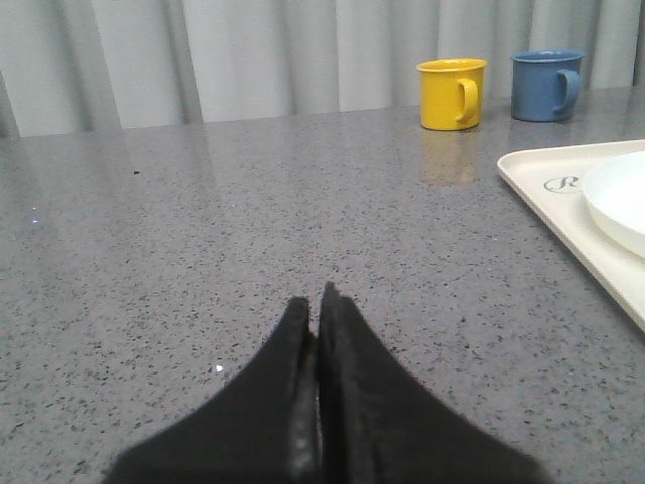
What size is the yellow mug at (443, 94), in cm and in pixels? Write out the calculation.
True size ≈ 6.8 cm
Edge pixels: (420, 94), (482, 94)
Size in the image = 482 - 420 = 62 px
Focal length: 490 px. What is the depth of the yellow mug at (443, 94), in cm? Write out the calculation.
Depth = focal length * true size / size in the image = 490 * 6.8 / 62 = 53.7 cm
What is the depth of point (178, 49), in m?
0.692
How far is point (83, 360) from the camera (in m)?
0.244
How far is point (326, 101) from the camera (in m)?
0.712
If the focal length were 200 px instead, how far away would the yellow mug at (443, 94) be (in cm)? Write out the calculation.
Depth = focal length * true size / size in the image = 200 * 6.8 / 62 = 21.9 cm
